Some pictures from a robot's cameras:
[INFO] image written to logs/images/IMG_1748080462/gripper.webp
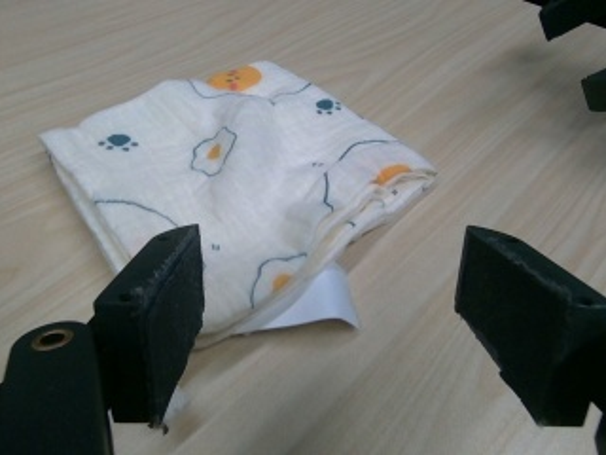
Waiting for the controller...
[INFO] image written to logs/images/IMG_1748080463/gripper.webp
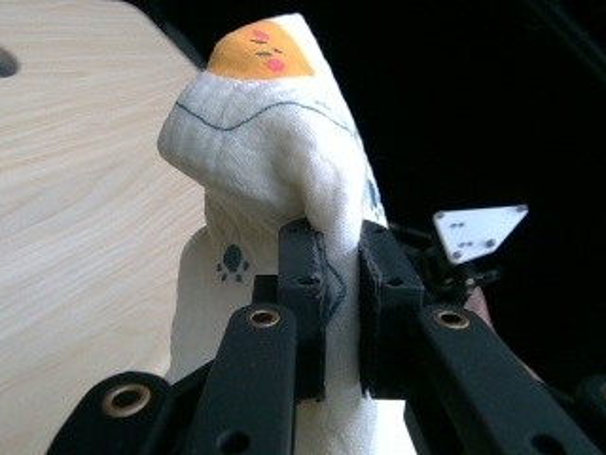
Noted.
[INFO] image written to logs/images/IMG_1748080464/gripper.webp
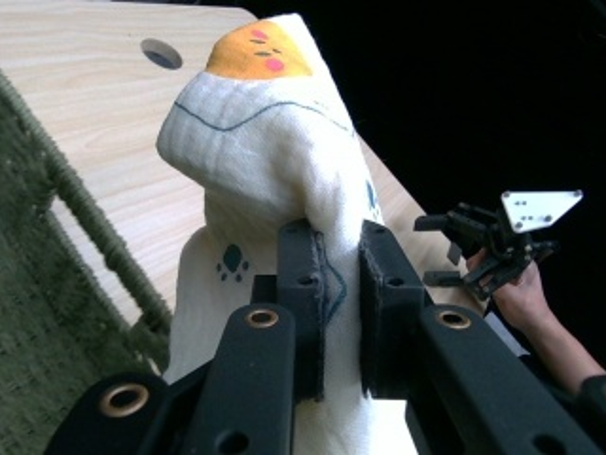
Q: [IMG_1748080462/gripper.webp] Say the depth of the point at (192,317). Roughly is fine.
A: 0.09 meters
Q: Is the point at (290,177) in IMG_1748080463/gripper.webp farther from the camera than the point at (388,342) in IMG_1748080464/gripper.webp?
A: yes
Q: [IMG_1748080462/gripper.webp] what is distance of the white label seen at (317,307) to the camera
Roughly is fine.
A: 0.16 meters
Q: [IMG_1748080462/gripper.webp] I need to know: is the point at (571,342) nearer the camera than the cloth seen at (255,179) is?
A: yes
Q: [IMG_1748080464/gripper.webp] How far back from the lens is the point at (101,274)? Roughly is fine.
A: 0.30 meters
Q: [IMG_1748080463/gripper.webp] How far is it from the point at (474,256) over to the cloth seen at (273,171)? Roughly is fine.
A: 0.31 meters
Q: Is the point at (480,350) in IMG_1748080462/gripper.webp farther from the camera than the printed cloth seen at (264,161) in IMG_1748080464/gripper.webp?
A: yes
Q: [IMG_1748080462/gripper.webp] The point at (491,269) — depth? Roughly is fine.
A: 0.09 meters
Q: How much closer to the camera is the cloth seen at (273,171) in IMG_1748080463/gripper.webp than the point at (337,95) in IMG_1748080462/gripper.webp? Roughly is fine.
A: 0.17 meters
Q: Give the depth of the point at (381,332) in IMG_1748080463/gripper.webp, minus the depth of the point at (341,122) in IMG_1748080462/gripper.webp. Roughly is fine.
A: -0.15 meters
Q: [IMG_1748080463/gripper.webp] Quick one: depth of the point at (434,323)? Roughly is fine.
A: 0.07 meters
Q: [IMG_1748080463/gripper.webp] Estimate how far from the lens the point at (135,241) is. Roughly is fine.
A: 0.34 meters
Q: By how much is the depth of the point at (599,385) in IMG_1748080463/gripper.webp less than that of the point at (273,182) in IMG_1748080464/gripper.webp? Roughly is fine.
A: 0.04 meters
